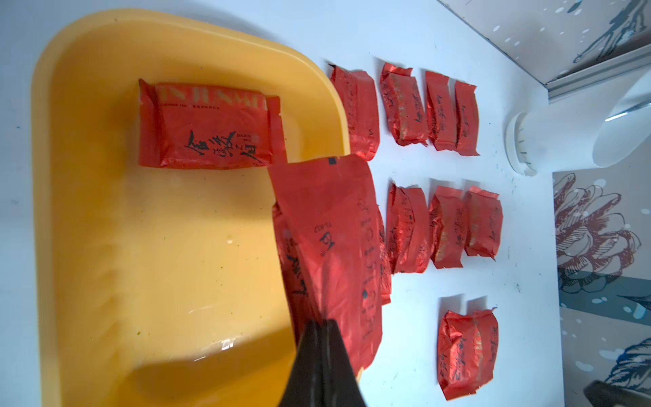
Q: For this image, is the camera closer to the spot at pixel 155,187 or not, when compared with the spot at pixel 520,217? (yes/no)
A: Yes.
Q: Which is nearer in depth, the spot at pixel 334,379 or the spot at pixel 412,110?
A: The spot at pixel 334,379.
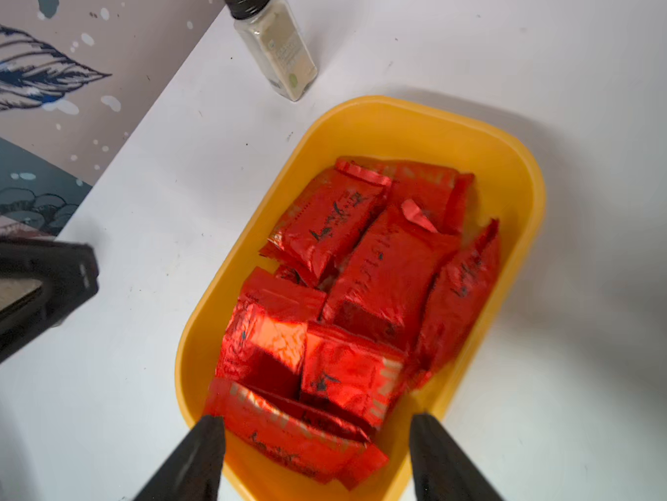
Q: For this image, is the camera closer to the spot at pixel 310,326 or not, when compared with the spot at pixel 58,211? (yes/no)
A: Yes.
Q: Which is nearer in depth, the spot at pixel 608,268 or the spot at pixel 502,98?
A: The spot at pixel 608,268.
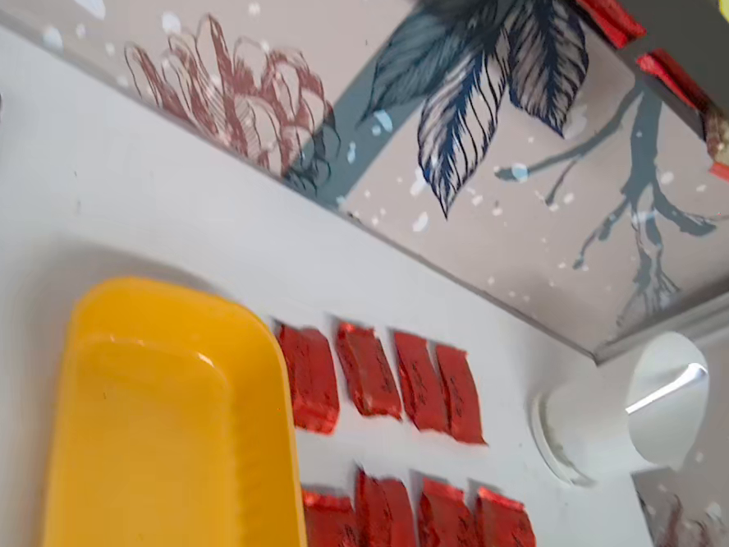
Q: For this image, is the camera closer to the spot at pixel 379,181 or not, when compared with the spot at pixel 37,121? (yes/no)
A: No.
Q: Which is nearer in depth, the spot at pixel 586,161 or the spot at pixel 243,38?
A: The spot at pixel 243,38.
